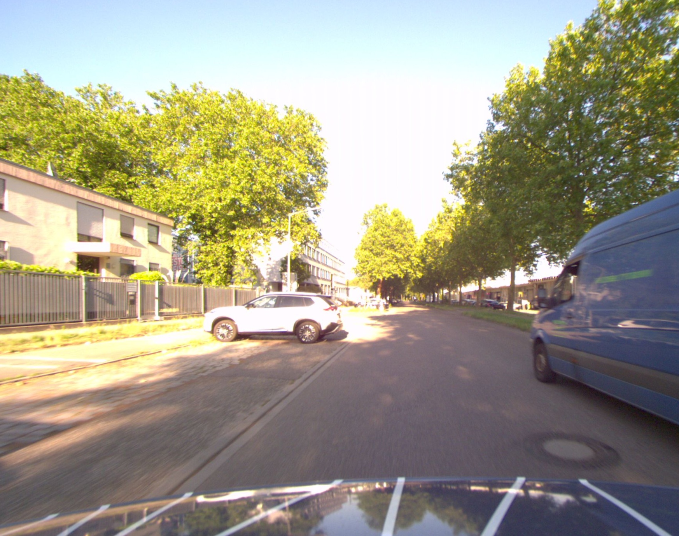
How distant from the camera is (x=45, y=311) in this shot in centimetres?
1465

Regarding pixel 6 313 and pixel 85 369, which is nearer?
pixel 85 369

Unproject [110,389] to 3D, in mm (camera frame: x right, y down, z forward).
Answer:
(-3961, 2203, 6973)

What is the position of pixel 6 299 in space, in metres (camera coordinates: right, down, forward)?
(-10.38, 1.12, 13.43)

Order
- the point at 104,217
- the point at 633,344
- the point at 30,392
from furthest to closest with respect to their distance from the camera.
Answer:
the point at 104,217 → the point at 30,392 → the point at 633,344

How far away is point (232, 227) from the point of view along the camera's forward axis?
33543 millimetres

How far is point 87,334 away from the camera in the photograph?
48.8ft

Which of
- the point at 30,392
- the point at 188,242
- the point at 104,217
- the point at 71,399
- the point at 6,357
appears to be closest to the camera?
the point at 71,399

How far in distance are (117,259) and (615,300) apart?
88.1ft

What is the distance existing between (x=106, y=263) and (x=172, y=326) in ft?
32.0

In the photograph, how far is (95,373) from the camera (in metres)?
8.13

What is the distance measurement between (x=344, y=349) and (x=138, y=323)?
11913 mm

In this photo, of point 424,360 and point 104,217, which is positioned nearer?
point 424,360

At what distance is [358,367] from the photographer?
8476 mm

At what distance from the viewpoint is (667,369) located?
8.55ft

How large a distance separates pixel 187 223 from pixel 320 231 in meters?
11.7

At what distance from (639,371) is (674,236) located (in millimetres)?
1348

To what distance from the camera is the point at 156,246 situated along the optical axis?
2824 cm

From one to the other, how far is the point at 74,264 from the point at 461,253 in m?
32.2

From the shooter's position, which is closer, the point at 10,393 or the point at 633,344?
the point at 633,344

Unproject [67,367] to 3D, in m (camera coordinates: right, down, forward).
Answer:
(-5.64, 2.17, 8.58)

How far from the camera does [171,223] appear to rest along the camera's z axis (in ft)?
98.0

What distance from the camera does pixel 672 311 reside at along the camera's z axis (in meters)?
2.66
